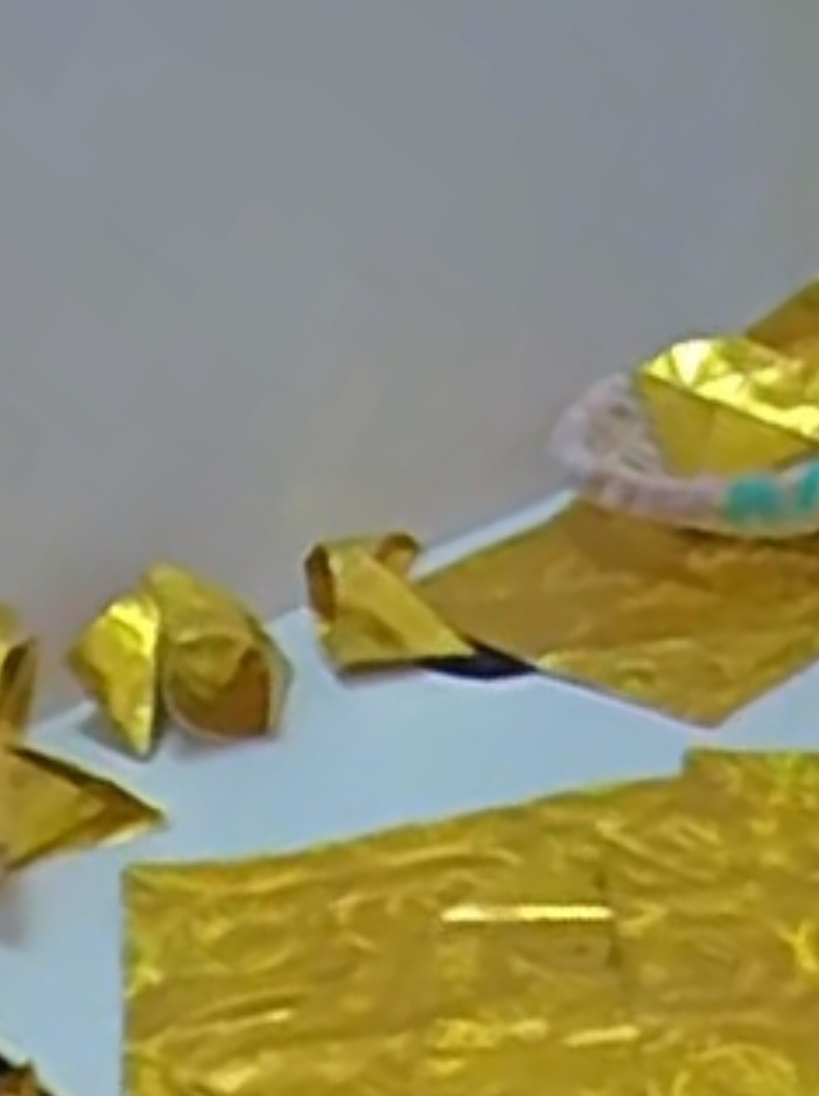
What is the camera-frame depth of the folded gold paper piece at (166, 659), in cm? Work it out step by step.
Opposite edges: (146, 572), (275, 730)
Physical span across the view ≈ 5.6 cm
Span in the image = sqrt((275 - 146)^2 + (730 - 572)^2) = 204 px
Focal length ≈ 2210 px
Distance = focal length * physical span / span in the image = 2210 * 5.6 / 204 = 60.7 cm
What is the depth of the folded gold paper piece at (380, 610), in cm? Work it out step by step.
Opposite edges: (324, 649), (478, 650)
Physical span across the view ≈ 4.4 cm
Span in the image = sqrt((478 - 324)^2 + (650 - 649)^2) = 154 px
Distance = focal length * physical span / span in the image = 2210 * 4.4 / 154 = 63.1 cm
